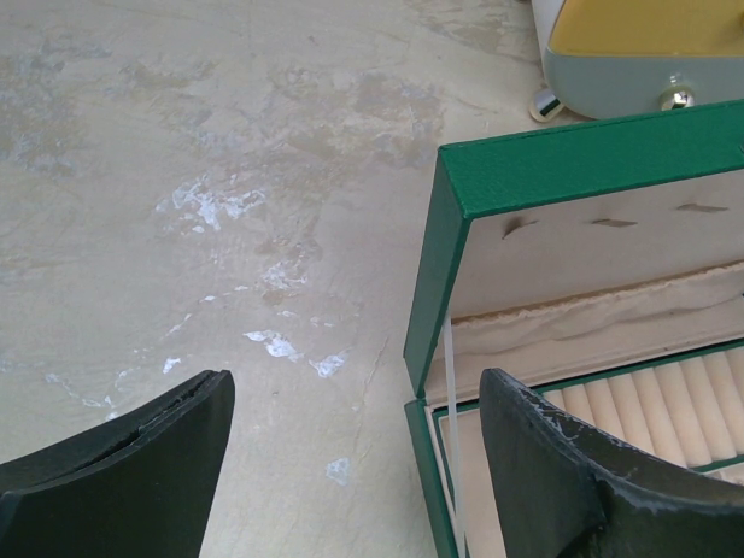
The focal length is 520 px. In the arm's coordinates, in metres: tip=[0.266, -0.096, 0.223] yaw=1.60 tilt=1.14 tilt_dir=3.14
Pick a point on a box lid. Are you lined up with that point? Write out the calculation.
Box lid: pixel (691, 199)
Where the gripper would land if it went straight down: (344, 426)
Gap right in the picture ≈ 0.136 m
Gap up in the picture ≈ 0.080 m
Picture right, in the arm's axes = (cos(yaw), sin(yaw)) = (cos(1.60), sin(1.60)) = (-0.029, 1.000)
Picture up, in the arm's axes = (-sin(yaw), cos(yaw)) = (-1.000, -0.029)
Move = gap right · picture right + gap up · picture up = 0.136 · (-0.029, 1.000) + 0.080 · (-1.000, -0.029) = (-0.084, 0.134) m
New position = tip + move = (0.266, -0.096) + (-0.084, 0.134) = (0.182, 0.038) m
Distance to move = √((-0.084)² + 0.134²) = 0.158 m
Lined up (within 0.02 m)? 0.158 ≥ 0.02, so no
